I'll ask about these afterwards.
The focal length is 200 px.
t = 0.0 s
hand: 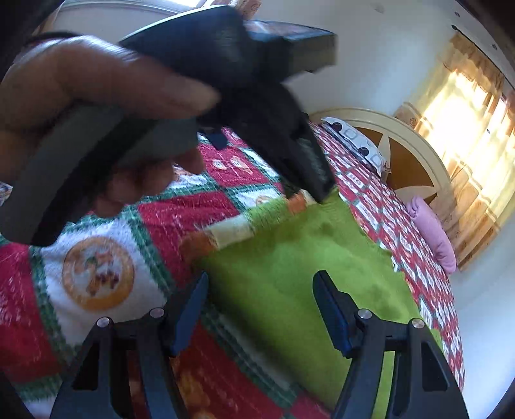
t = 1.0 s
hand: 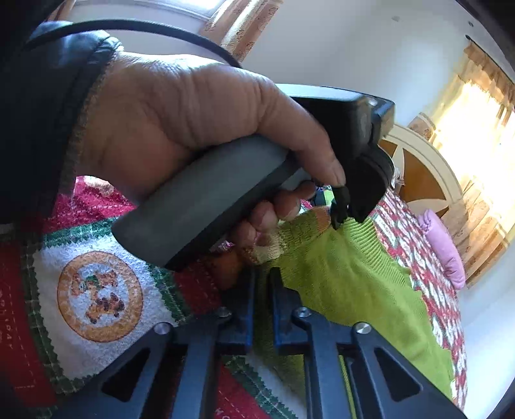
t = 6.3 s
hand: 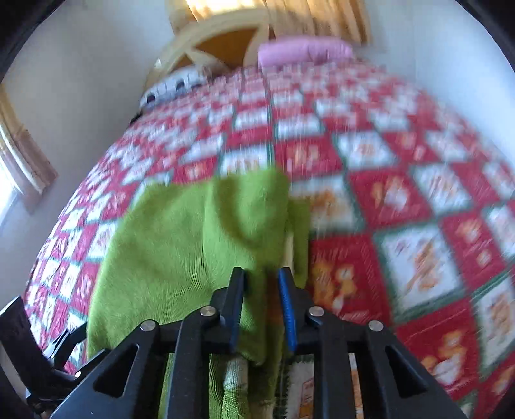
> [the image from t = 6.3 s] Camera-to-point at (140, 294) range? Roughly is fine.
0.16 m
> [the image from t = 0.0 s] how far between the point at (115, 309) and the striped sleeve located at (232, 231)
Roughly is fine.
0.10 m
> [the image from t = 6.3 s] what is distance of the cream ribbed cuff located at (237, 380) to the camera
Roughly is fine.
0.09 m
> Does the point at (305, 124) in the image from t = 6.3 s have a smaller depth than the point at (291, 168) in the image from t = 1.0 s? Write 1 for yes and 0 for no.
0
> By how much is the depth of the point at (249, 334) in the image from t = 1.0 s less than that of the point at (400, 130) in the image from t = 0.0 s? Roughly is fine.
1.11 m
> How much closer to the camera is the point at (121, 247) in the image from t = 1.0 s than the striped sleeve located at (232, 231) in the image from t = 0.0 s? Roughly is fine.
0.05 m
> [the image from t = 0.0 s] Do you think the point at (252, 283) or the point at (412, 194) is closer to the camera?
the point at (252, 283)
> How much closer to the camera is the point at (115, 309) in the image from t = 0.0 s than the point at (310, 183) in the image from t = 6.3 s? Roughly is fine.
0.15 m
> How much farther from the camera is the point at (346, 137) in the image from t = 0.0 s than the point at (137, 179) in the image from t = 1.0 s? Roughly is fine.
1.14 m
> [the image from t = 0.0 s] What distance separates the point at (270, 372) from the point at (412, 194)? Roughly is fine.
1.74 m
